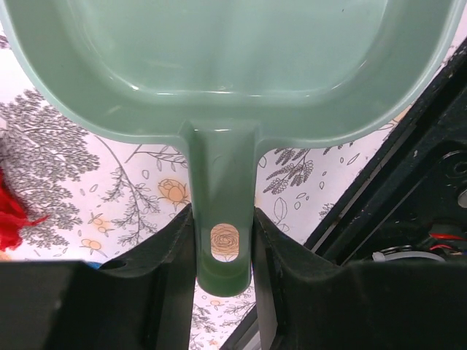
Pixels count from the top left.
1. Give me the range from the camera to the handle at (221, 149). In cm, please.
Around 10.5 cm.
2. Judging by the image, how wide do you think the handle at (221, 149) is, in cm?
Close to 2.4 cm.
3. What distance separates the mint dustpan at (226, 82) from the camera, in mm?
The camera is 122 mm from the mint dustpan at (226, 82).
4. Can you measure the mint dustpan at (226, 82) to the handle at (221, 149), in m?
Close to 0.035 m.
